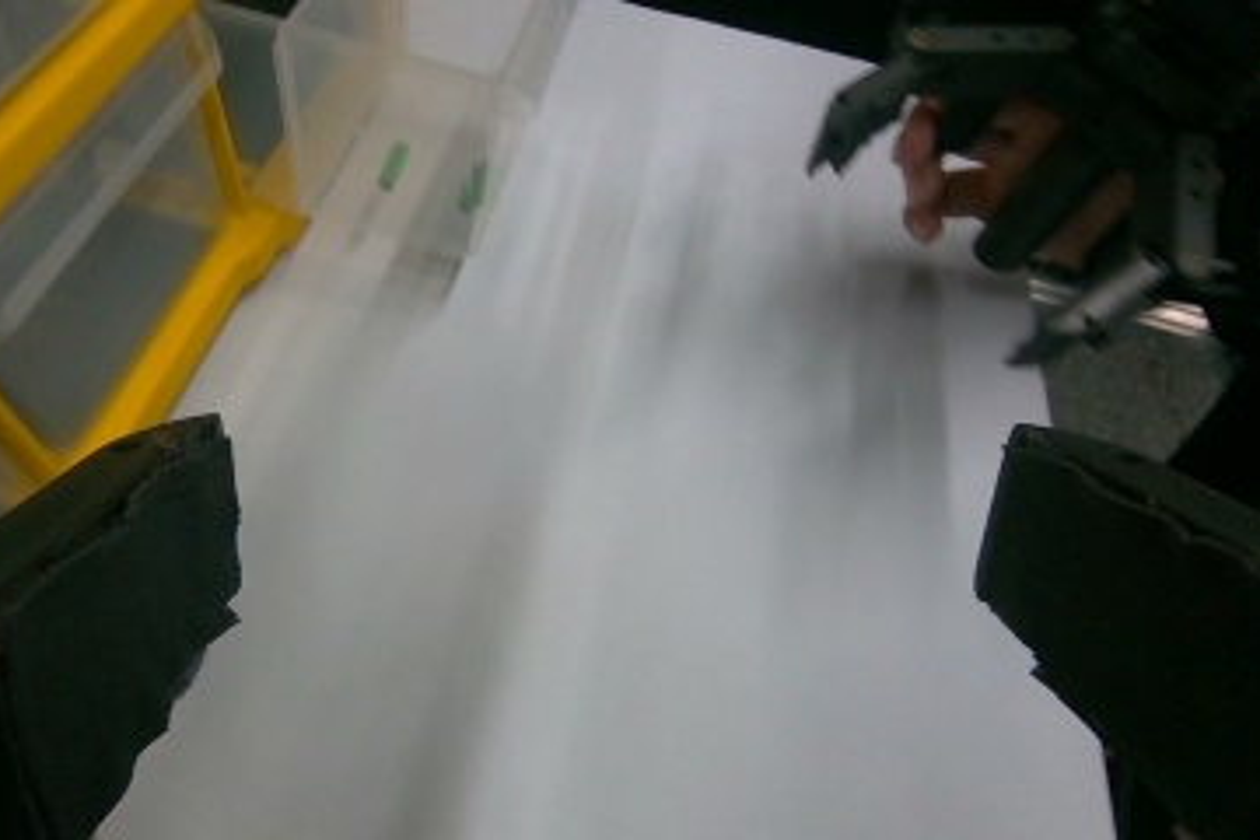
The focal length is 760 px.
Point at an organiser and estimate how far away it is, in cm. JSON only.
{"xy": [414, 78], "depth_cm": 22.6}
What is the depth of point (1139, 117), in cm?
22.8
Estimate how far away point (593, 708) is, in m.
0.23
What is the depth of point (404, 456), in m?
0.27
